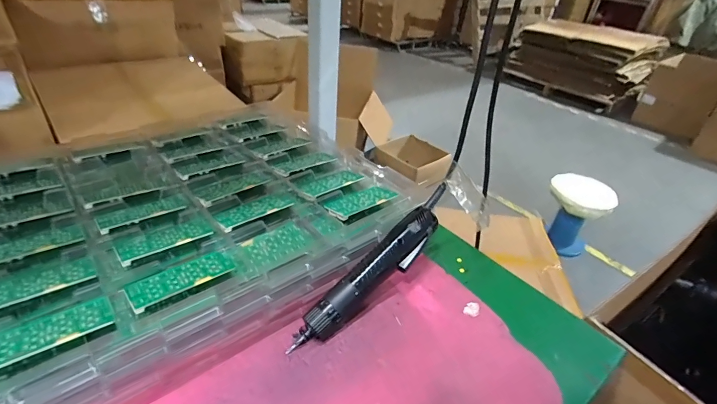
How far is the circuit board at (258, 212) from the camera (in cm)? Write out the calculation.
Edge pixels: (219, 224), (291, 194)
Actual size across the view ≈ 10.0 cm
Apparent size = √((291 − 219)² + (224 − 194)²) = 78 px
Focal length ≈ 380 px
Depth = focal length × actual size ÷ apparent size = 380 × 10.0 ÷ 78 = 48.7 cm
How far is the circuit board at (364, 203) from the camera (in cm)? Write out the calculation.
Edge pixels: (330, 214), (389, 189)
Actual size across the view ≈ 8.5 cm
Apparent size = √((389 − 330)² + (214 − 189)²) = 64 px
Depth = focal length × actual size ÷ apparent size = 380 × 8.5 ÷ 64 = 50.5 cm
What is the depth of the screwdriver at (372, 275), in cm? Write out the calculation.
Edge pixels: (287, 353), (434, 212)
Actual size across the view ≈ 23.3 cm
Apparent size = √((434 − 287)² + (353 − 212)²) = 204 px
Depth = focal length × actual size ÷ apparent size = 380 × 23.3 ÷ 204 = 43.4 cm
